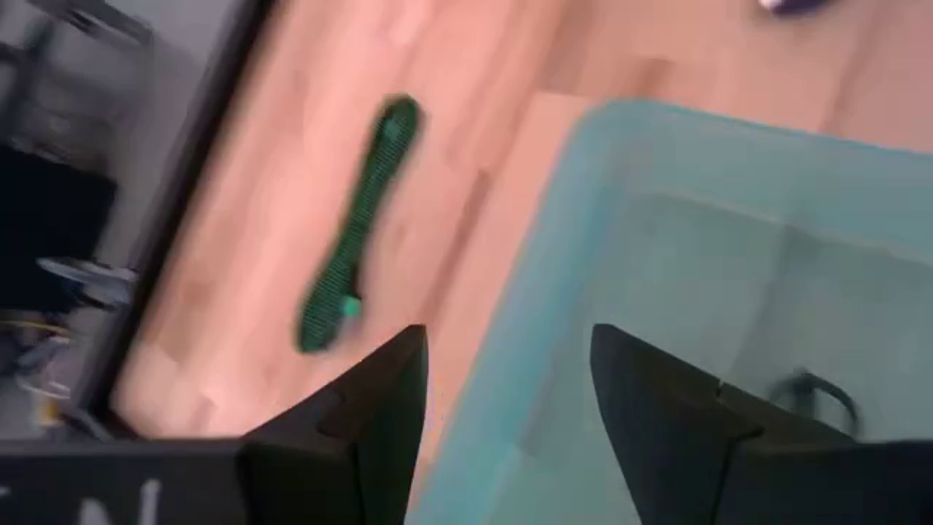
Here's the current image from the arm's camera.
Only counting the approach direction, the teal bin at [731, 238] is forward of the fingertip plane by 0.098 m.
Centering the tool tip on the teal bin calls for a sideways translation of 0.102 m to the right.
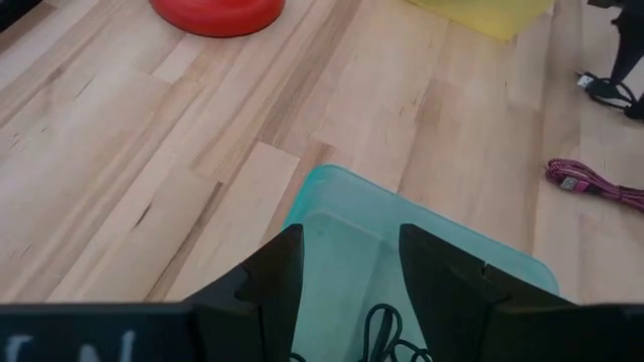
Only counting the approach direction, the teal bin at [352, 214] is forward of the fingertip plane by 0.154 m.
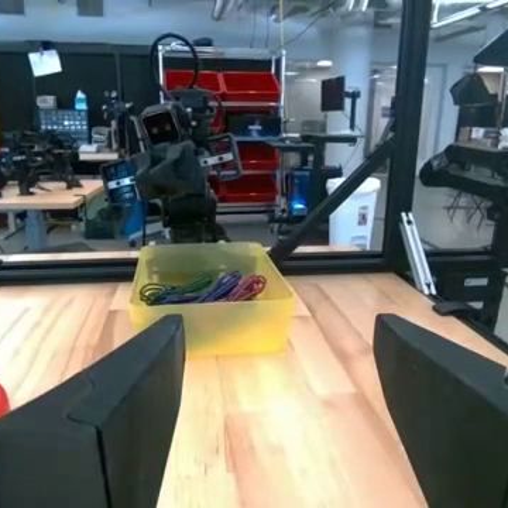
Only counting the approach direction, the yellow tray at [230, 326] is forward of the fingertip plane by 0.356 m.
